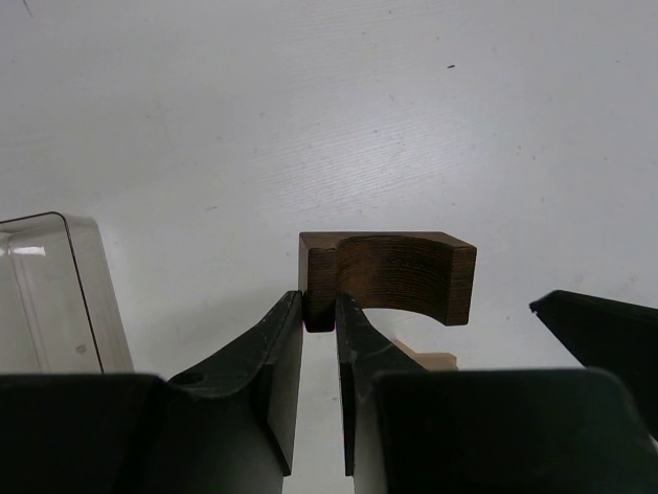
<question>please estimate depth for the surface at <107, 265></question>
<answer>36.6 cm</answer>
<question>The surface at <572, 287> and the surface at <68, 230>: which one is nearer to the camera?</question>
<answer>the surface at <68, 230></answer>
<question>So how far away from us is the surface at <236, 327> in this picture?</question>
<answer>38.3 cm</answer>
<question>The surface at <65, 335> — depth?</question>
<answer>36.1 cm</answer>
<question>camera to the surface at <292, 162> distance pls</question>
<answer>39.0 cm</answer>
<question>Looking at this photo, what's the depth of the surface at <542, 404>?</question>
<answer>3.1 cm</answer>
